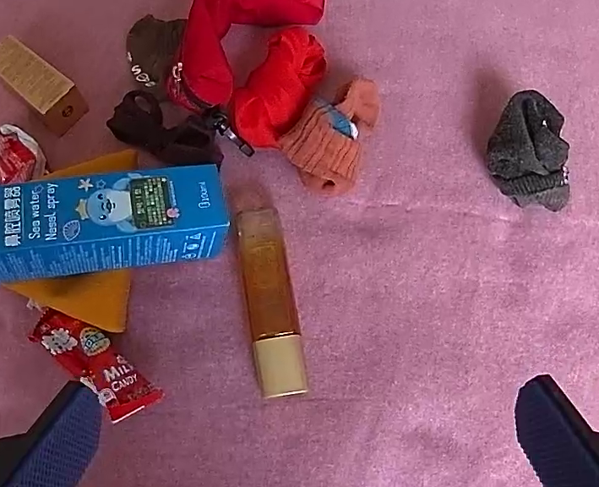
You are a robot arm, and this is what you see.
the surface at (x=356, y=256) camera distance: 13 in
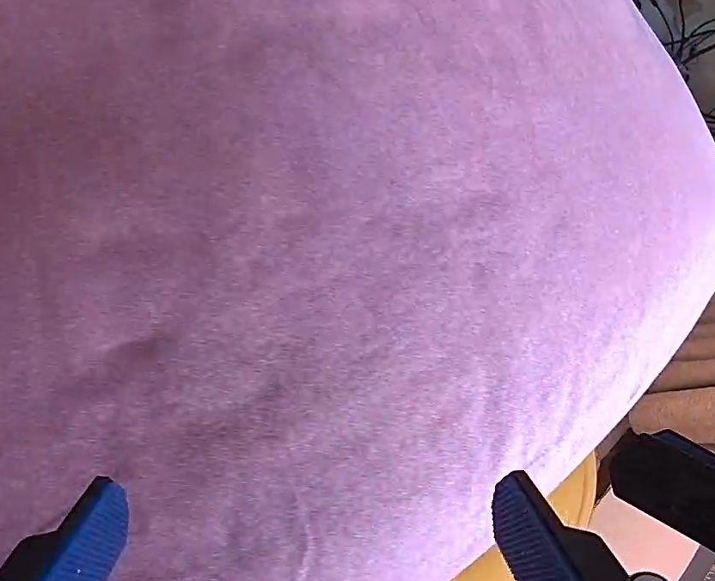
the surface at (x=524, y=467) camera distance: 10 in
